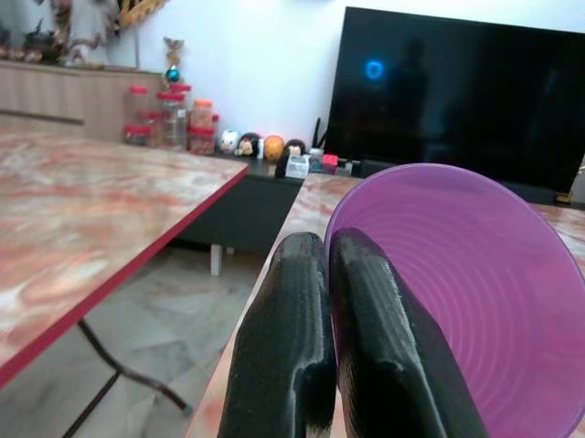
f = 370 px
(1) When you look at this photo, can you tell me which of the two, point (476, 385) or point (82, 213), is positioned farther away from the camera that took it?
Solution: Point (82, 213)
(2) camera to point (56, 271) distance pls
Answer in inches. A rough figure will do.
Solution: Approximately 16 inches
(3) what depth is point (567, 415) at
Answer in inches. A rough figure will do.
Solution: Approximately 3 inches
